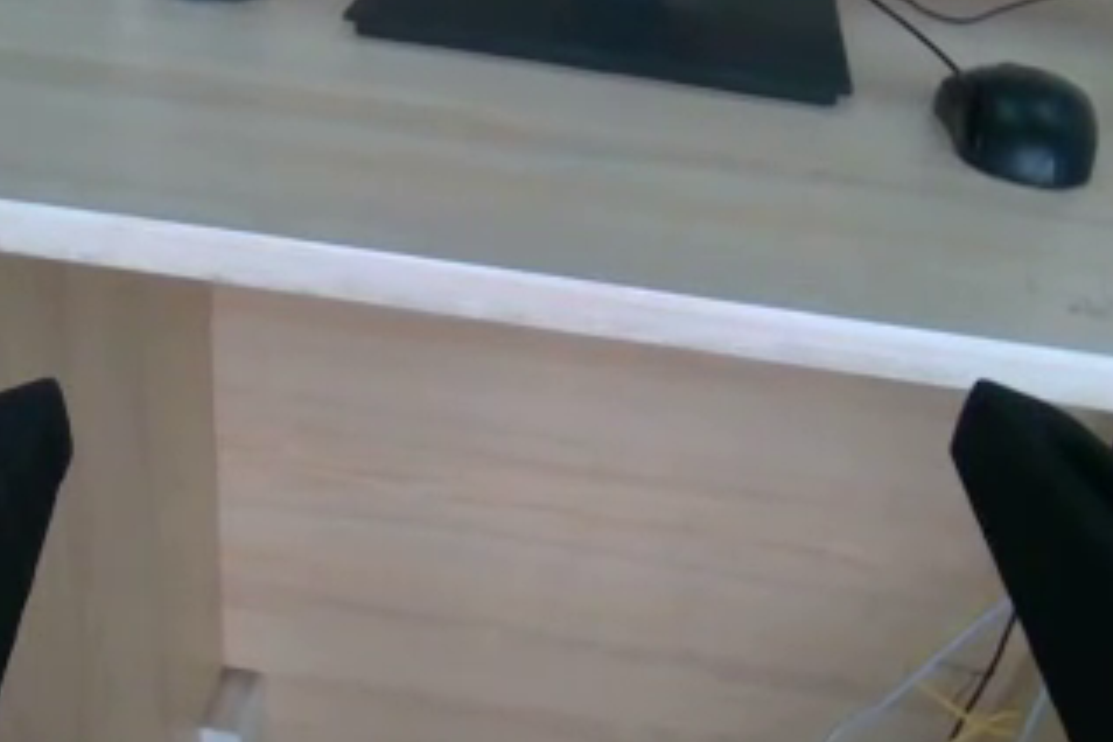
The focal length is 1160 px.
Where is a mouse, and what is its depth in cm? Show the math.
Pixel: (1016, 113)
Edges: (937, 108), (1098, 140)
Span in pixels = √((1098 − 937)² + (140 − 108)²) = 164 px
Actual span ≈ 6.4 cm
Distance from the camera = focal length × actual span ÷ span in pixels = 1160 × 6.4 ÷ 164 = 45.3 cm
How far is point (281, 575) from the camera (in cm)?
108.1
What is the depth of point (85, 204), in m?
0.36
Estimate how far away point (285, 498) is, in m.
1.02
